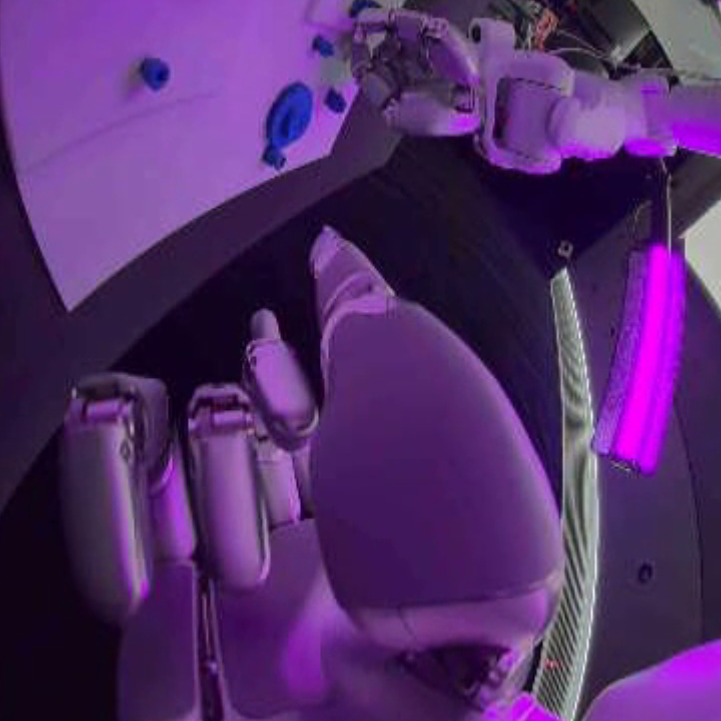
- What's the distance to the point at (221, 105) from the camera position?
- Depth: 15.7 cm.
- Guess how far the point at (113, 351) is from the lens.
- About 22.1 cm from the camera.
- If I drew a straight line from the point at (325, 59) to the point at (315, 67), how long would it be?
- Approximately 1.5 cm.
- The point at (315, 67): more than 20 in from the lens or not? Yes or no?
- No
